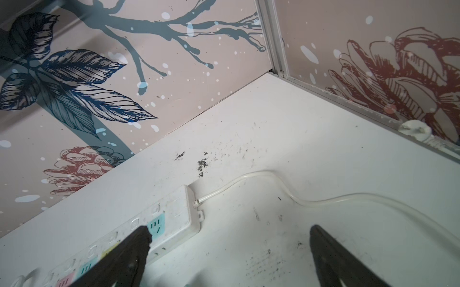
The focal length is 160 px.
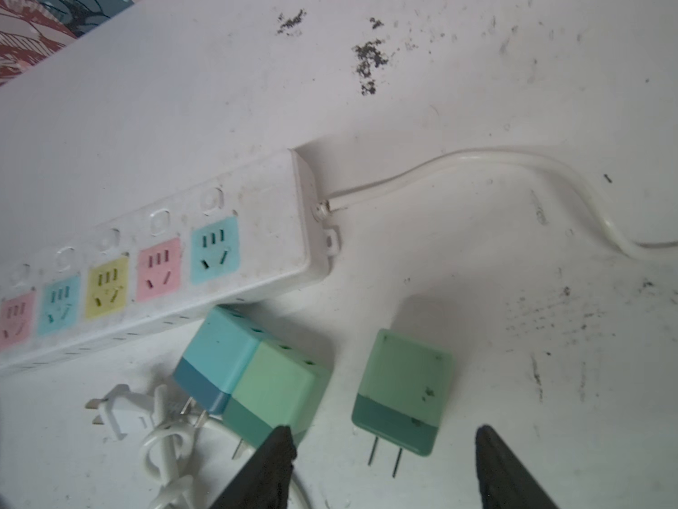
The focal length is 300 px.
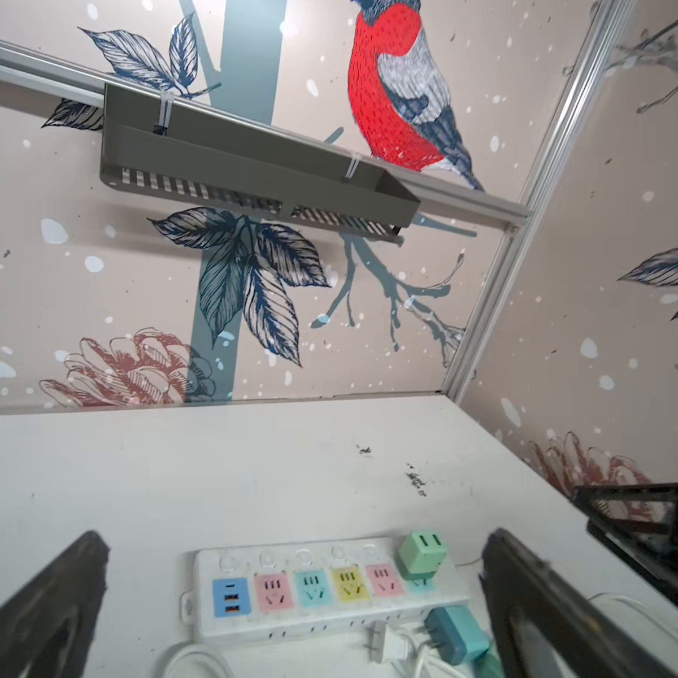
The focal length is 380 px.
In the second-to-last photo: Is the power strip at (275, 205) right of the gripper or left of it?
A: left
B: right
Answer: A
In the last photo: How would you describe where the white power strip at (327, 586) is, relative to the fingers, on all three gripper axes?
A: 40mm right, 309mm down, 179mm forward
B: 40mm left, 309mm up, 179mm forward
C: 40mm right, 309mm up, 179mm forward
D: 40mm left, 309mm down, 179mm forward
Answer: A
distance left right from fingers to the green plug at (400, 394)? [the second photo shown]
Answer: 10mm right
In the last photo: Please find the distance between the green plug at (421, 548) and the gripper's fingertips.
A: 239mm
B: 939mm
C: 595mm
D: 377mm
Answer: D
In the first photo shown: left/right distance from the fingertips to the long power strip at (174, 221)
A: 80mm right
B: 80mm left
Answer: B
